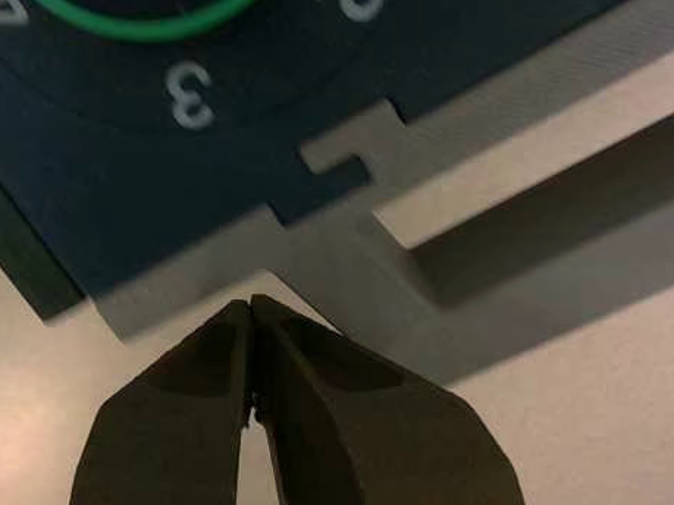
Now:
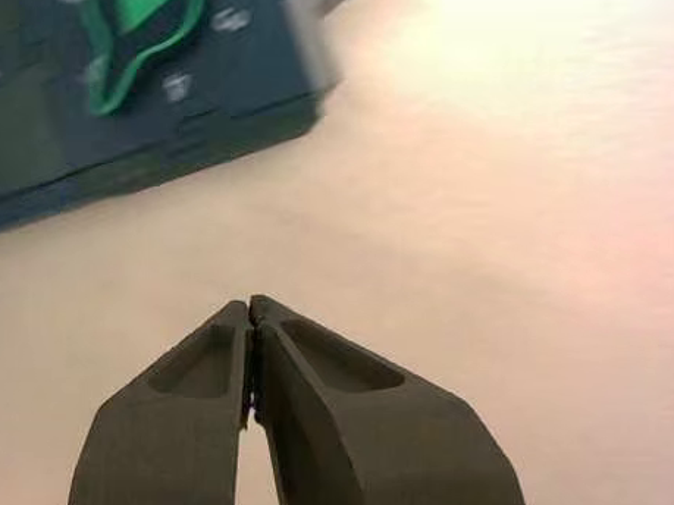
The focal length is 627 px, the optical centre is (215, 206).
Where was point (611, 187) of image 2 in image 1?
out of view
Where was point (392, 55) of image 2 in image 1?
out of view
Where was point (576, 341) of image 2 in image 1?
out of view
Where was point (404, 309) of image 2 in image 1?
out of view
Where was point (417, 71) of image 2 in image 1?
out of view
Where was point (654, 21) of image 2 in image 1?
out of view
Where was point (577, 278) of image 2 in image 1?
out of view
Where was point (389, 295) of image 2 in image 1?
out of view
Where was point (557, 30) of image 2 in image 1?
out of view
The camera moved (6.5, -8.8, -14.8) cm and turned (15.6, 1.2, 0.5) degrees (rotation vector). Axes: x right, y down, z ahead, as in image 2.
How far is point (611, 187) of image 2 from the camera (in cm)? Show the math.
In image 1: out of view, so can't triangulate
Depth ≈ 30.9 cm
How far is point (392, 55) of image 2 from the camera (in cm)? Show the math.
In image 1: out of view, so can't triangulate
Depth ≈ 31.5 cm
